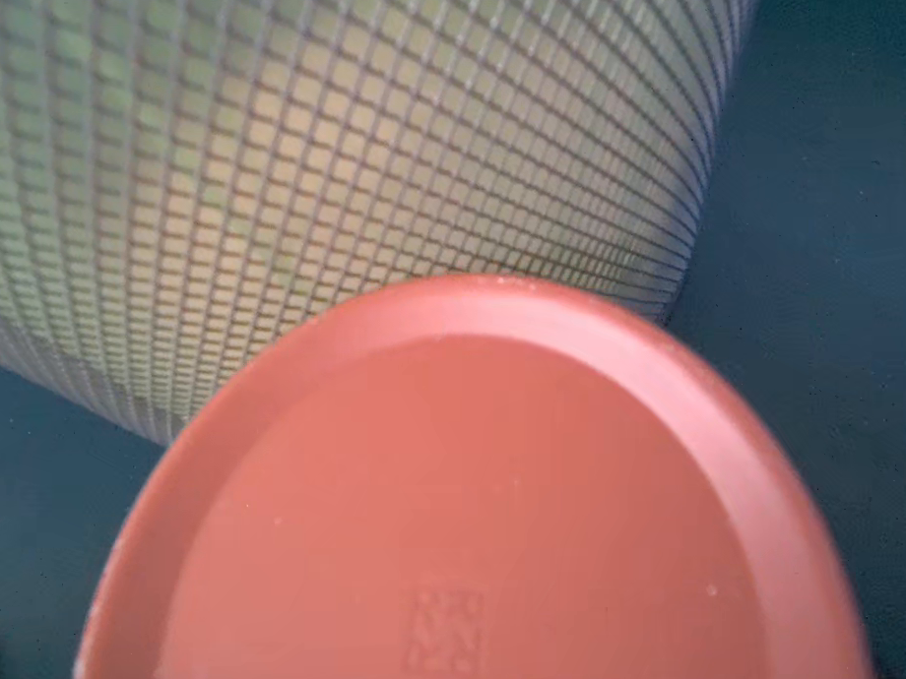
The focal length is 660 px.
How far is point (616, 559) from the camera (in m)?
0.07
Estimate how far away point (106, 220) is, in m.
0.07
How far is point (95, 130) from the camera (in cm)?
6.2
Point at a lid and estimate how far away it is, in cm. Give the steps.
Location: (478, 653)
Edge pixels: (97, 593), (849, 593)
Span in pixels = 849 - 97 = 752 px
Real span ≈ 7.5 cm
Distance = focal length * real span / span in pixels = 660 * 7.5 / 752 = 6.6 cm
